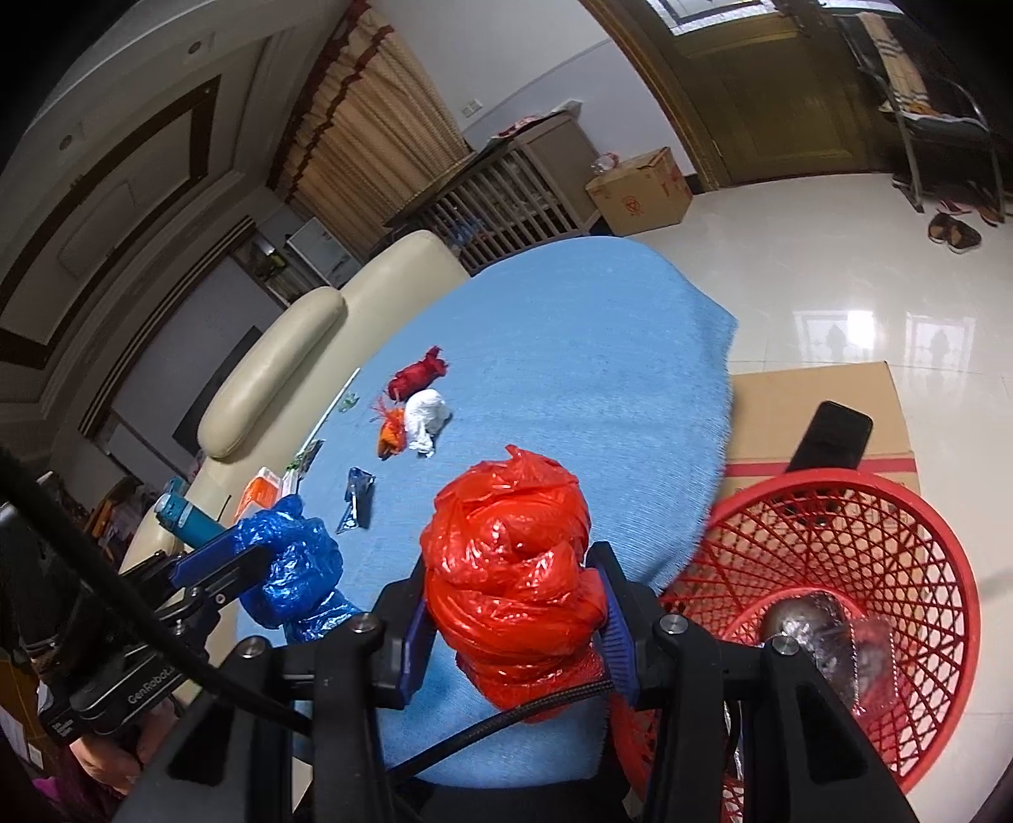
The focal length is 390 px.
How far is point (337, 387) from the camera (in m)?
0.909
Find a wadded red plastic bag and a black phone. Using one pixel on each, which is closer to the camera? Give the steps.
Wadded red plastic bag: at (513, 570), depth ≈ 8.7 cm
Black phone: at (830, 437), depth ≈ 30.5 cm
Compare the depths: 8.7 < 30.5
Answer: wadded red plastic bag
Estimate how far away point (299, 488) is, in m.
0.655
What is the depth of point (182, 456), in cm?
320.1
